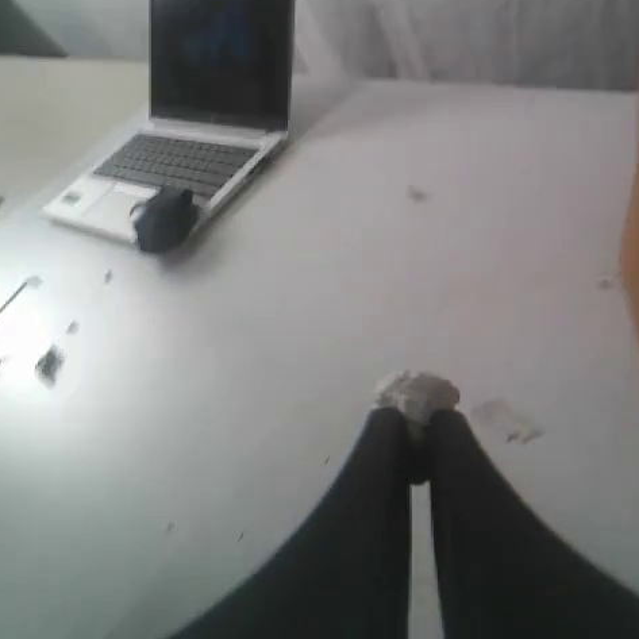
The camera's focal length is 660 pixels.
Question: Does the dark mouse located at 166,219 need to be pushed right or left to be horizontally centred in the photo?
A: left
B: right
Answer: B

Question: Is the width of the dark mouse located at 166,219 too great for fingers that open to 3 cm?
A: Yes
B: No
Answer: A

Question: Compared to the dark mouse located at 166,219, which way vertically is the laptop located at 220,43 in the image, down or up?
A: down
B: up
Answer: B

